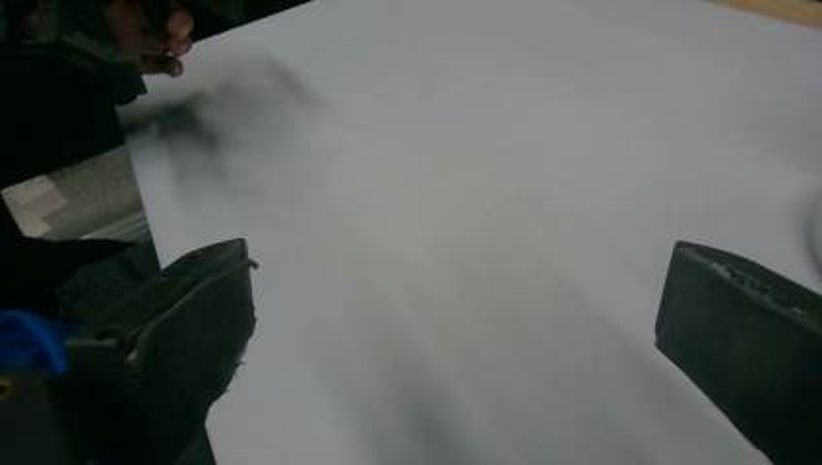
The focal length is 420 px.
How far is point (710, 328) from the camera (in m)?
0.075
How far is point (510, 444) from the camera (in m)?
0.172
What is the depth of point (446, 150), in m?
0.297
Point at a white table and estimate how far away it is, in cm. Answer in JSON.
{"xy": [503, 165], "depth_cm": 28.0}
